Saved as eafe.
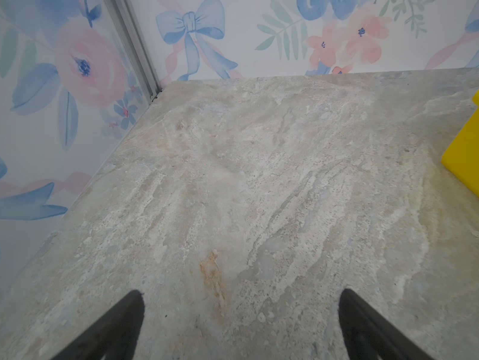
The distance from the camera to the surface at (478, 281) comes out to 15.0 centimeters.
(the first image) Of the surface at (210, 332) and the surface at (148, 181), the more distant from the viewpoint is the surface at (148, 181).
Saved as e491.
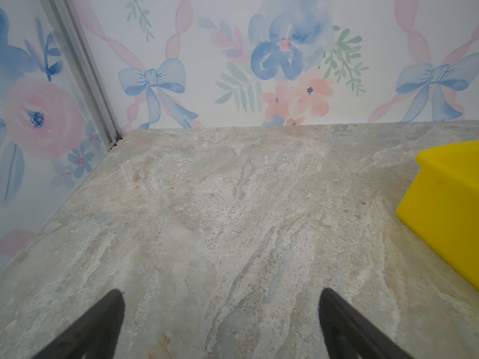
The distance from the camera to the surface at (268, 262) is 20.7 centimeters.
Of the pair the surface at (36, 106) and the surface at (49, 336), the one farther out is the surface at (36, 106).
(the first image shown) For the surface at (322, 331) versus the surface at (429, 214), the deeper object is the surface at (429, 214).
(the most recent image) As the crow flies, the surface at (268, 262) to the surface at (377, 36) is 42.0 centimeters.
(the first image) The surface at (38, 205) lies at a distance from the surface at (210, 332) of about 29.1 centimeters.
